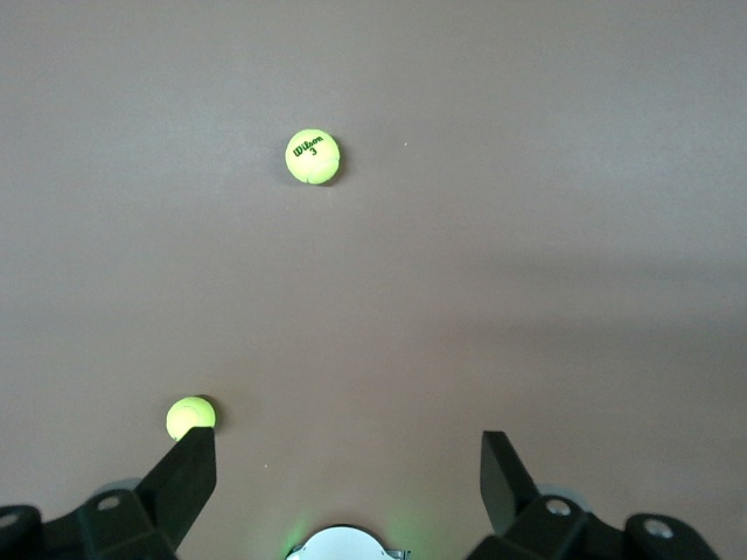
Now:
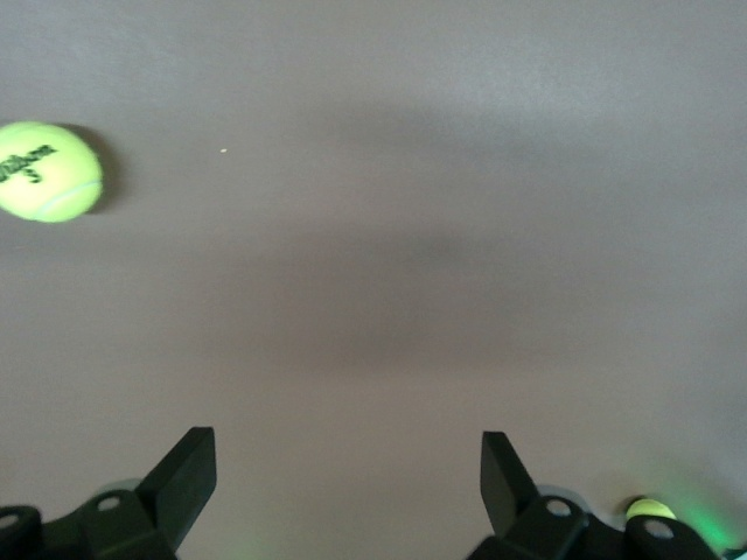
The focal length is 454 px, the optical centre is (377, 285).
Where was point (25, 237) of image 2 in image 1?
[291, 202]
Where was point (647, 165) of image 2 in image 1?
[721, 139]
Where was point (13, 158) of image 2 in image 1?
[305, 143]
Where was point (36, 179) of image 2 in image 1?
[314, 152]
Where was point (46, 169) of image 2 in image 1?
[318, 147]
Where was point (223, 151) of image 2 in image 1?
[404, 145]
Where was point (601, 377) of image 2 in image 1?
[713, 331]
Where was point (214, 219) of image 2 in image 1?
[396, 189]
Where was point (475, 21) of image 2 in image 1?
[564, 53]
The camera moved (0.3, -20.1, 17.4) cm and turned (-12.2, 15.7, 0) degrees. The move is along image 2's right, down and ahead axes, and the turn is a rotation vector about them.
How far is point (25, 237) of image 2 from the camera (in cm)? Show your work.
In image 1: (291, 202)
Lens distortion: small
Corrected for the turn = (291, 202) rotated by (12.2, -15.7, 0) degrees = (139, 81)
Shift in y = 81 - 237 = -156 px
Pixels from centre = 81 - 285 = -204 px
Depth = (focal length * move down - pixels from centre * move ahead) / shift = (454 * (-20.1) - (-204) * 17.4) / (-156) = (-9125.4 - (-3549.6)) / (-156) = -5575.8 / (-156) = 35.7 cm
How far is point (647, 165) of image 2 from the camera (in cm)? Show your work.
In image 1: (721, 139)
Lens distortion: small
Corrected for the turn = (721, 139) rotated by (12.2, -15.7, 0) degrees = (575, 55)
Shift in y = 55 - 165 = -110 px
Pixels from centre = 55 - 285 = -230 px
Depth = (focal length * move down - pixels from centre * move ahead) / shift = (454 * (-20.1) - (-230) * 17.4) / (-110) = (-9125.4 - (-4002)) / (-110) = -5123.4 / (-110) = 46.6 cm
